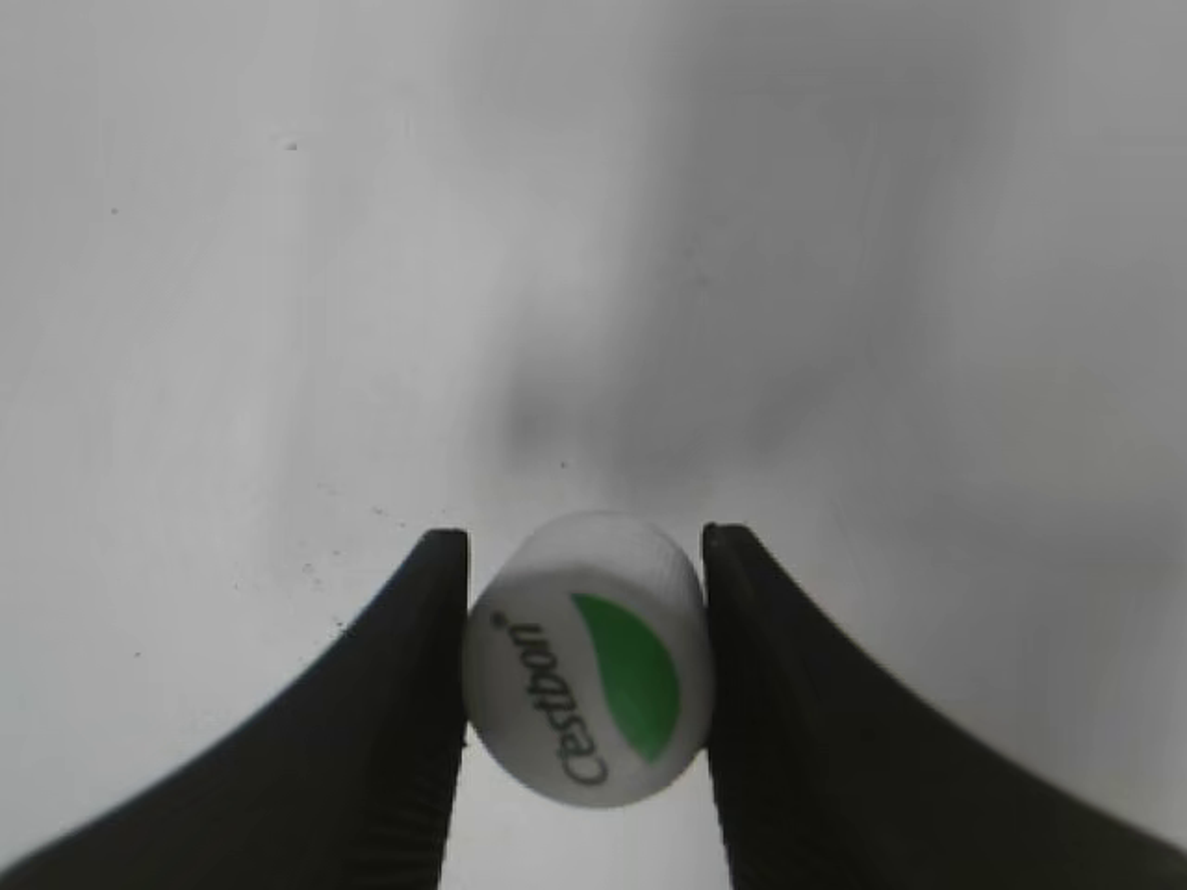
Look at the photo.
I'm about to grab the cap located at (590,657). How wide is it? 2.9 centimetres.
